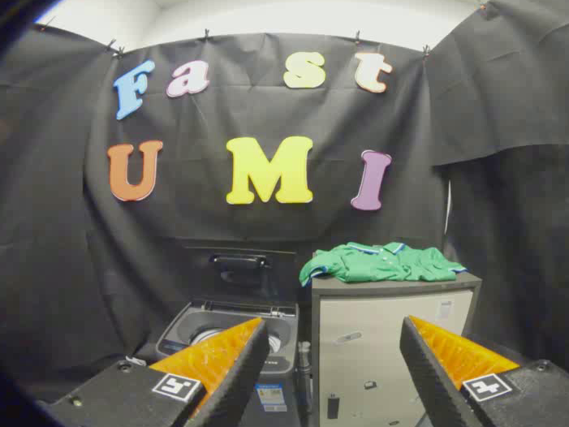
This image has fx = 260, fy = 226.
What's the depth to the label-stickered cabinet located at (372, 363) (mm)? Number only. 484
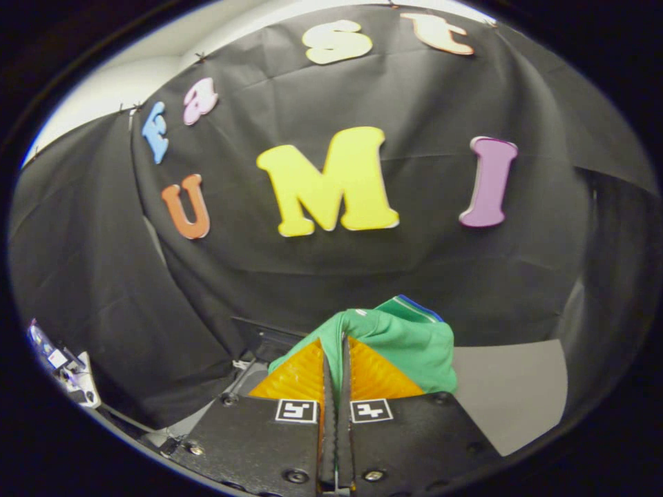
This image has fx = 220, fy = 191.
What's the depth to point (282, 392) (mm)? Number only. 75
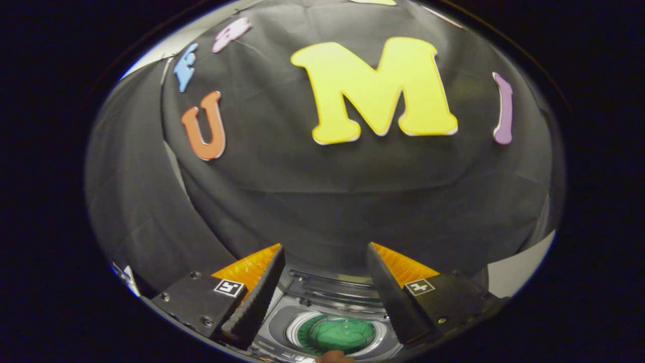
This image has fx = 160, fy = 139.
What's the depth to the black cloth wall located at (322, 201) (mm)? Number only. 496
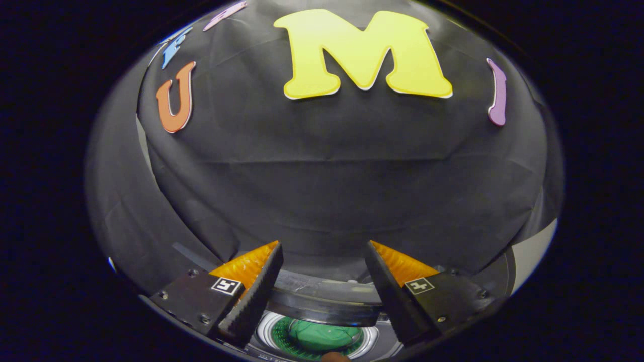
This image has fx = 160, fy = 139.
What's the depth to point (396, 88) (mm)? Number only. 241
